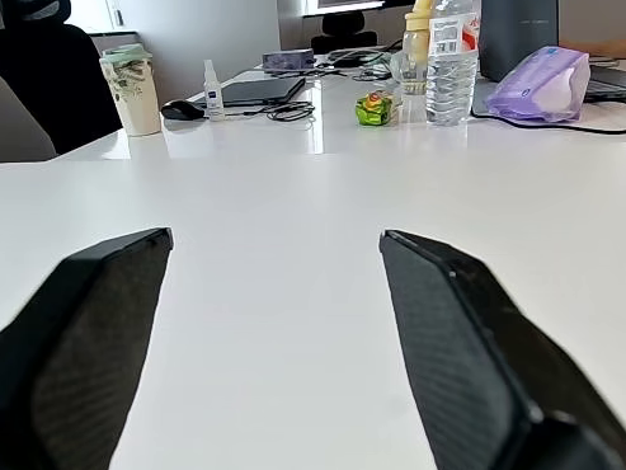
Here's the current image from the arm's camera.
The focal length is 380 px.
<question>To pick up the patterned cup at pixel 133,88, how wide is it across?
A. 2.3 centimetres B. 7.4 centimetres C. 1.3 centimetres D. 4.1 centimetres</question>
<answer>B. 7.4 centimetres</answer>
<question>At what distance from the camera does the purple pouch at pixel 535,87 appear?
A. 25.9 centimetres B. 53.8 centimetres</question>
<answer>B. 53.8 centimetres</answer>
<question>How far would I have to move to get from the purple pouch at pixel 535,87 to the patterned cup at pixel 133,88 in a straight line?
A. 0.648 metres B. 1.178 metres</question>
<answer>A. 0.648 metres</answer>
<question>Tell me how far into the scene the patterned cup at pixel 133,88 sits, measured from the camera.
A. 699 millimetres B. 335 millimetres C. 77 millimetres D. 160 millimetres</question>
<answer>A. 699 millimetres</answer>
